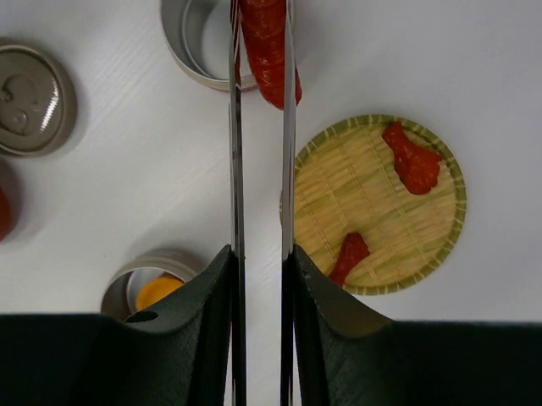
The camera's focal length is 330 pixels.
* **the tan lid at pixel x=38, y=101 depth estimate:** 334 mm
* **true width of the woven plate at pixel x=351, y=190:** 162 mm
